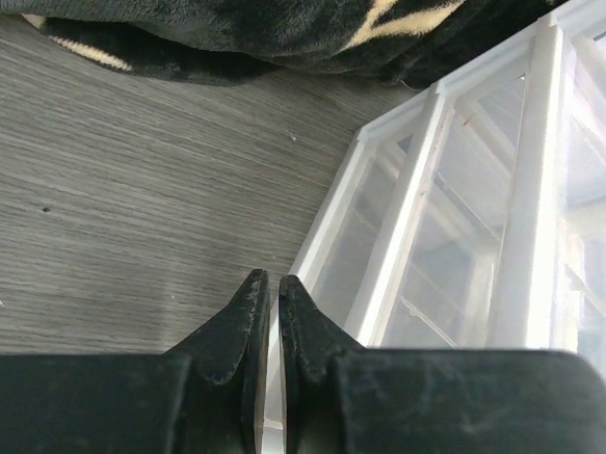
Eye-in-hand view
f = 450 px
Input: Would point (248, 111) be more than 450 mm from the camera in this shot? (Y/N)
Output: N.
Input: Find the real distance, not the image one, between point (248, 111) and point (240, 212). Use mm. Tell me briefly.
Output: roughly 66 mm
Input: Is it more than 500 mm from the camera to point (271, 110)? (Y/N)
Output: N.
Input: What is the distance between the camera and point (63, 316) (mm)? Tell me briefly.
Output: Close to 176 mm.
Input: So how far is point (63, 316) from point (259, 124) (mm)? Tell me briefly.
Output: My estimate is 155 mm.
Input: Has point (259, 124) got more than 600 mm of space between it and the camera? (Y/N)
Output: N.
Input: In this image, is point (430, 178) over 120 mm away from the camera? (Y/N)
Output: Y.
